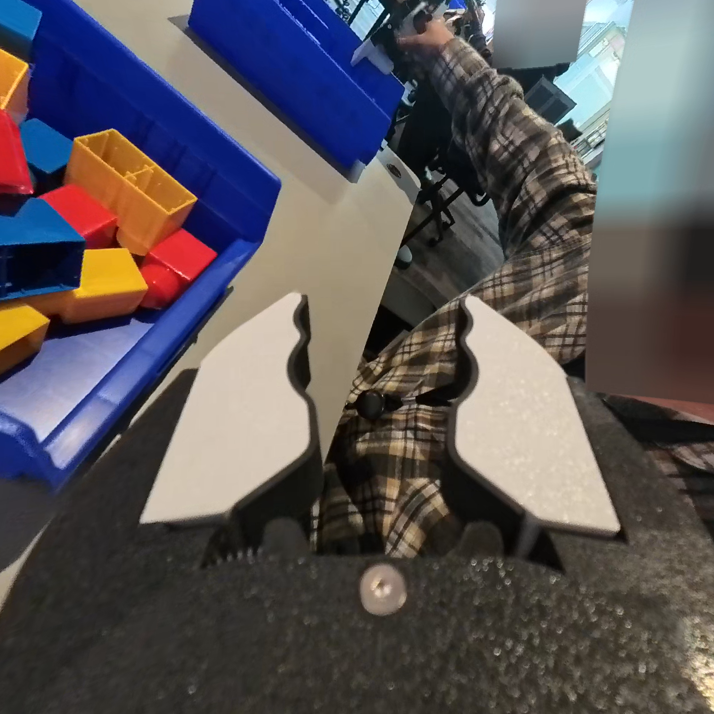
Could you estimate how far the surface at 242,443 is from the camera? Reply in plain English.

The depth of the surface at 242,443 is 0.077 m.

Could you estimate how far the surface at 369,557 is from the camera? Reply in plain English.

The depth of the surface at 369,557 is 0.056 m.

Could you estimate how far the surface at 566,410 is from the camera? Reply in plain English.

The depth of the surface at 566,410 is 0.080 m.

Could you estimate how far the surface at 280,472 is from the camera? Reply in plain English.

The depth of the surface at 280,472 is 0.071 m.

Could you estimate how far the surface at 457,283 is from the camera? Reply in plain English.

The depth of the surface at 457,283 is 2.458 m.

Could you estimate how far the surface at 18,209 is from the camera? Reply in plain English.

The depth of the surface at 18,209 is 0.192 m.

